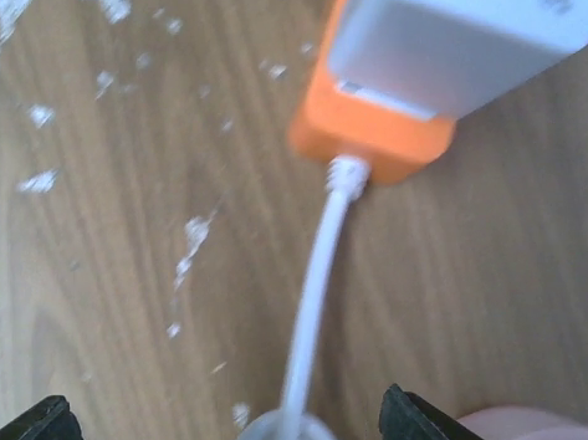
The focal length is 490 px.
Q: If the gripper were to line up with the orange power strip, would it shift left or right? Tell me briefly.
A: Right, judging by the image.
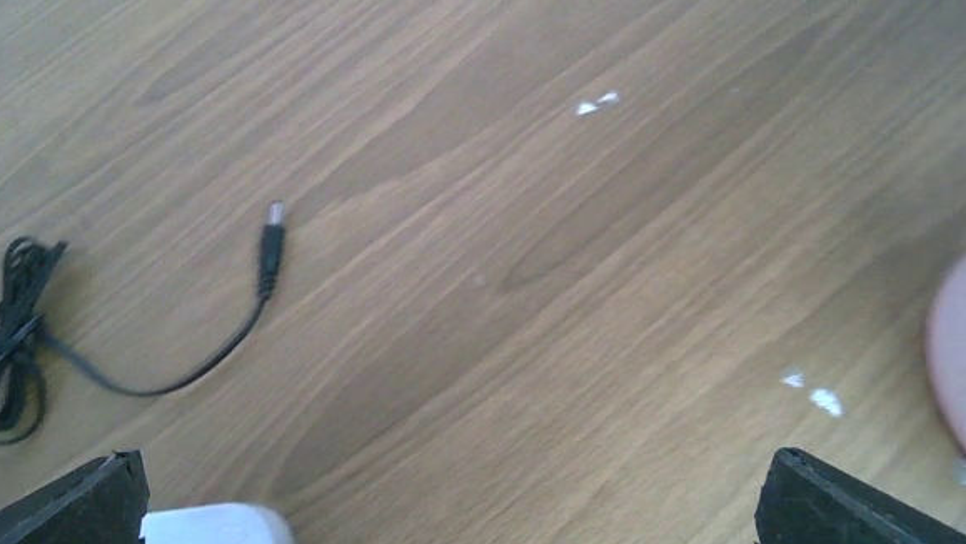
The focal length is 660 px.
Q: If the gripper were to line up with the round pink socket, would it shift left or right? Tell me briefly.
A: Right, judging by the image.
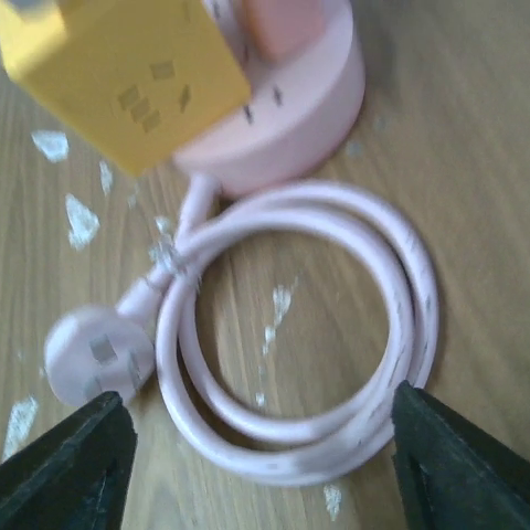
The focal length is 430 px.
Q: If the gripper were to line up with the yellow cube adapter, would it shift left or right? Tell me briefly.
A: Left, judging by the image.
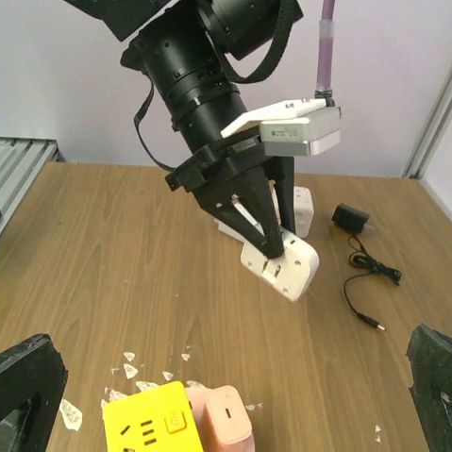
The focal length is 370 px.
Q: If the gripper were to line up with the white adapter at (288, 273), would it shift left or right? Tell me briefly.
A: Right, judging by the image.
